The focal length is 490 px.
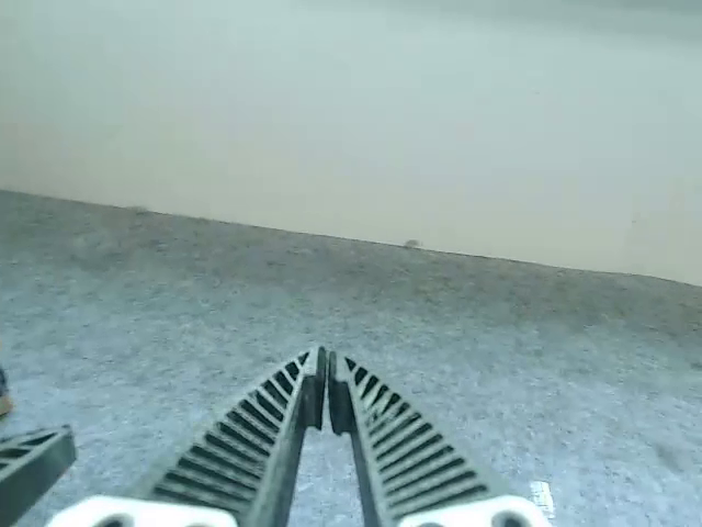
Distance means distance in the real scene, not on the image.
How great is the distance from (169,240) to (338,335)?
19.4 centimetres

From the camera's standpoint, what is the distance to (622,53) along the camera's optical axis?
1.232 feet

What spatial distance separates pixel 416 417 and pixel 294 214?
1.273 ft

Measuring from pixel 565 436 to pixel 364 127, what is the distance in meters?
0.283

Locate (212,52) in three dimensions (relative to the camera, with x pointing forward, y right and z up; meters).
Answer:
(0.410, -0.125, 0.175)

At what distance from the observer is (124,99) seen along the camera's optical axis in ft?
1.438

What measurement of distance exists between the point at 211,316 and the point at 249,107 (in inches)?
7.49

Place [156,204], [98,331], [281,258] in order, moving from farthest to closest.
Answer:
[156,204], [281,258], [98,331]

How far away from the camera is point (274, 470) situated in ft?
0.287

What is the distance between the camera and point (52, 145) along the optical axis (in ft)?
1.533

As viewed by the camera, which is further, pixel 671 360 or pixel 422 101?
pixel 422 101

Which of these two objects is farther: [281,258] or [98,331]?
[281,258]

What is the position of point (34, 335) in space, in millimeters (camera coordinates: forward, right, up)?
(317, -211, -46)

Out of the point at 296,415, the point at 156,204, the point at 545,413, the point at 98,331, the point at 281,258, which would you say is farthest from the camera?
the point at 156,204

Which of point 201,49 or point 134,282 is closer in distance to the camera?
point 134,282

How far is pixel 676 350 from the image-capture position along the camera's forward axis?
37.2cm

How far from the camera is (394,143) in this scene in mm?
430

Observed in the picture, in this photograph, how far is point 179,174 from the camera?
1.530 feet

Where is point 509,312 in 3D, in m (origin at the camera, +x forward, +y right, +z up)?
(0.392, 0.116, -0.038)

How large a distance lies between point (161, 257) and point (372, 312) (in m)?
0.185

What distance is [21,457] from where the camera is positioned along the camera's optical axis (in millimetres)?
100

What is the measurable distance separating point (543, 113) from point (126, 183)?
38.4cm

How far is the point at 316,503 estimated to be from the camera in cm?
23.6
